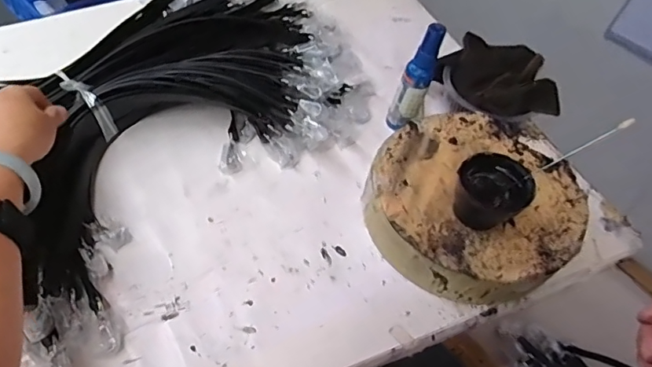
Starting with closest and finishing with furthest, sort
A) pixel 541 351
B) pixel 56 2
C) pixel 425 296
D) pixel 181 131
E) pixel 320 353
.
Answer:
pixel 320 353, pixel 425 296, pixel 181 131, pixel 541 351, pixel 56 2

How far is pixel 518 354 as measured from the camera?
915 mm

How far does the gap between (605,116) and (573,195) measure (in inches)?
19.74

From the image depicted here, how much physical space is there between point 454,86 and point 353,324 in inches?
11.41

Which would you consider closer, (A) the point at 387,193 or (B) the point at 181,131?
(A) the point at 387,193

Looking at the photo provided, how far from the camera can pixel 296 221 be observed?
517 mm

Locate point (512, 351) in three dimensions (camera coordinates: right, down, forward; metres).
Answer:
(0.335, 0.312, 0.935)

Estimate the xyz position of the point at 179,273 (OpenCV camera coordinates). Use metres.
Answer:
(-0.147, 0.090, 0.463)

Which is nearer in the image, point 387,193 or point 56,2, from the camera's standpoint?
point 387,193

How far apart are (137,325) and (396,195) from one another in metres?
0.275

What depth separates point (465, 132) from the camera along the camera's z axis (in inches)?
21.44

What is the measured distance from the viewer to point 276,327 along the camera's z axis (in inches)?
17.42

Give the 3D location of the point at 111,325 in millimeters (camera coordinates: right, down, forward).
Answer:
(-194, 129, 408)

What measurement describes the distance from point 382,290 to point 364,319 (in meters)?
0.035

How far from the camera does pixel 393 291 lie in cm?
48.2

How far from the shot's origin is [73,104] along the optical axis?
50.2 centimetres

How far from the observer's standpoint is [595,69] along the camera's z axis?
0.906 m

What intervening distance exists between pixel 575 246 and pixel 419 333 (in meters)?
0.160

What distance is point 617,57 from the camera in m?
0.879

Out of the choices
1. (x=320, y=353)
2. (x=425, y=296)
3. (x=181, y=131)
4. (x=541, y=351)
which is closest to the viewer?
(x=320, y=353)

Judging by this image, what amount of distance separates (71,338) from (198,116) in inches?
11.73

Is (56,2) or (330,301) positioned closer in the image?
(330,301)

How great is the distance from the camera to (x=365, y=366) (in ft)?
1.434
